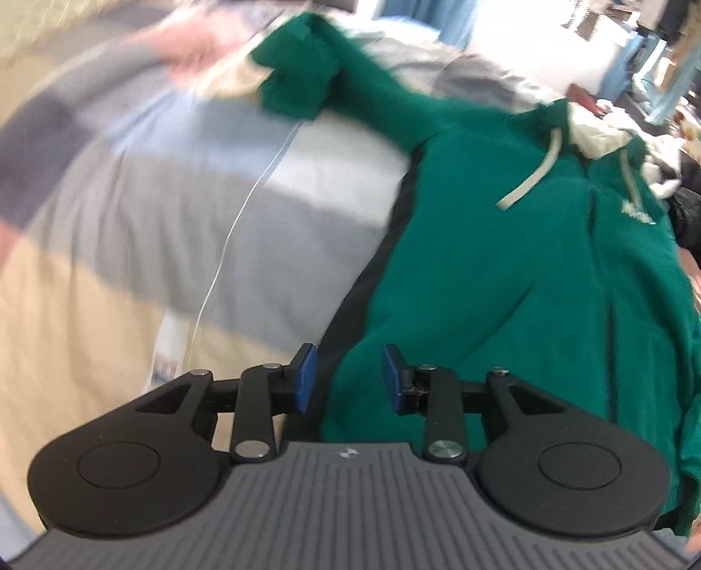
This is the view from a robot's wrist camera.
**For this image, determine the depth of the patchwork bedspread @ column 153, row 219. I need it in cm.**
The range from the camera to the patchwork bedspread @ column 153, row 219 is 27.1 centimeters.

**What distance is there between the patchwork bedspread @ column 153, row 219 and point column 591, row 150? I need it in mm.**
As the crow flies, the patchwork bedspread @ column 153, row 219 to point column 591, row 150 is 712 millimeters.

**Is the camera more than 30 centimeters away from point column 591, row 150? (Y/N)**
Y

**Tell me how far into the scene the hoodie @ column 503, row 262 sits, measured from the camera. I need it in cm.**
In camera coordinates, the hoodie @ column 503, row 262 has a depth of 30.0 centimeters.

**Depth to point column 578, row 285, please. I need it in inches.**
In camera coordinates, point column 578, row 285 has a depth of 12.0 inches.

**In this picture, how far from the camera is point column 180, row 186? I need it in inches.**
Point column 180, row 186 has a depth from the camera of 11.8 inches.

